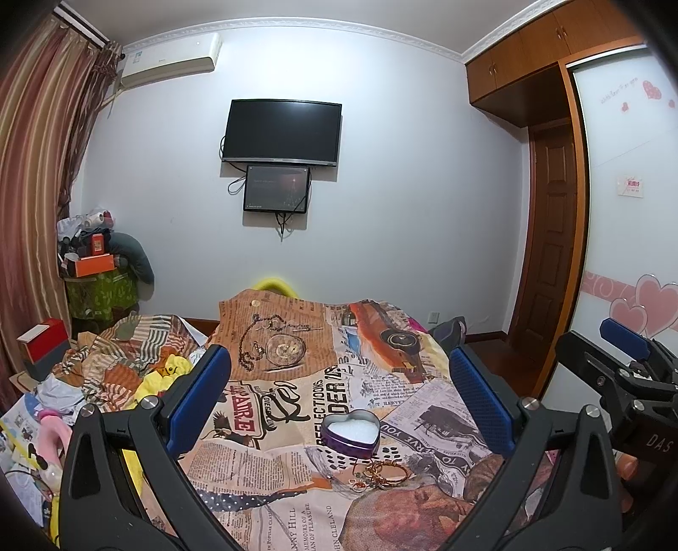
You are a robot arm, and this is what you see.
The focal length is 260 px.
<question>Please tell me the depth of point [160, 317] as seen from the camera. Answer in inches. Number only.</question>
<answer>39.8</answer>
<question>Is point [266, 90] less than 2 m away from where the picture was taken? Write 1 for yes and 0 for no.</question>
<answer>1</answer>
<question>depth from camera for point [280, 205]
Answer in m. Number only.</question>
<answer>1.537</answer>
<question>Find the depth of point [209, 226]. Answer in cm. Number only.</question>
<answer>155.0</answer>
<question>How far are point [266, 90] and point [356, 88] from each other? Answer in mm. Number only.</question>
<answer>632</answer>
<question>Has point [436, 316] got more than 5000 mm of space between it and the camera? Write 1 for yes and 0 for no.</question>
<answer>0</answer>
